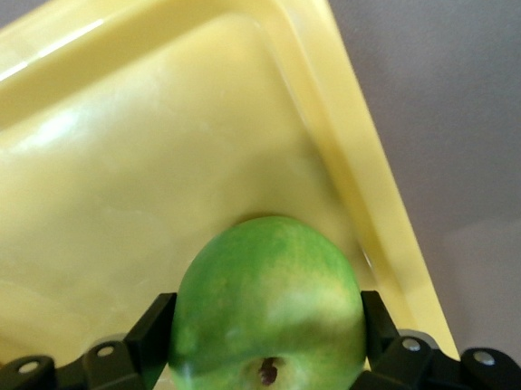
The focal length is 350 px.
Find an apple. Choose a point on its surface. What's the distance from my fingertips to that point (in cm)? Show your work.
Where the fingertips would meet: at (269, 301), depth ≈ 16.4 cm
Apple: at (266, 308), depth ≈ 11.9 cm
Forward = object depth − fingertip depth = 11.9 − 16.4 = -4.5 cm
Right of the fingertips ≈ 0.2 cm
Down from the fingertips ≈ -1.4 cm
Straight-line distance = √(forward² + right² + down²) = √((-4.5)² + 0.2² + (-1.4)²) = 4.7 cm
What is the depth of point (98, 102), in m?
0.147
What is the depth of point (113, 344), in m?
0.110
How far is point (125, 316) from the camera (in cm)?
20.9
